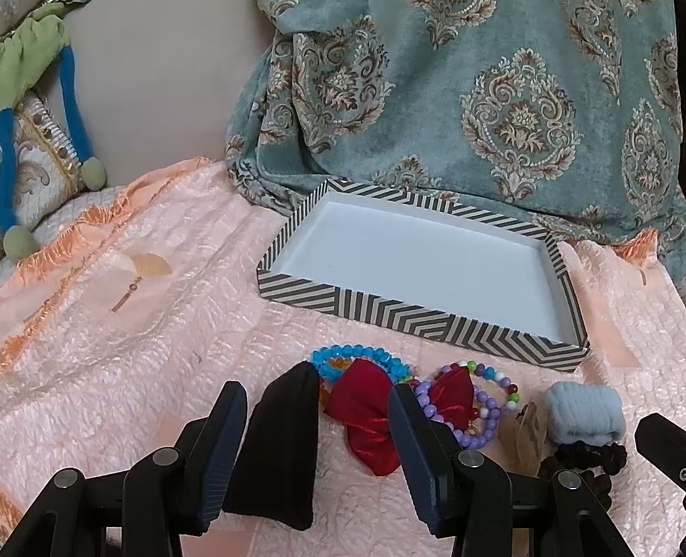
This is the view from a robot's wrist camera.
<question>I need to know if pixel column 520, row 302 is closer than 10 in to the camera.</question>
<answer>No</answer>
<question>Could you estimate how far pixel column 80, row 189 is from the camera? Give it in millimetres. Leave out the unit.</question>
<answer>597</answer>
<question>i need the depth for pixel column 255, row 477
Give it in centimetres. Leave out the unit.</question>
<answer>16.9</answer>
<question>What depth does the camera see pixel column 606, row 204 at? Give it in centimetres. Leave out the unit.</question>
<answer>47.1</answer>
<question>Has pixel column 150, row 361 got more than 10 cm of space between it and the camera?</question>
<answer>Yes</answer>
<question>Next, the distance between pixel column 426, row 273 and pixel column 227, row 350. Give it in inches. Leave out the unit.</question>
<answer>9.0</answer>
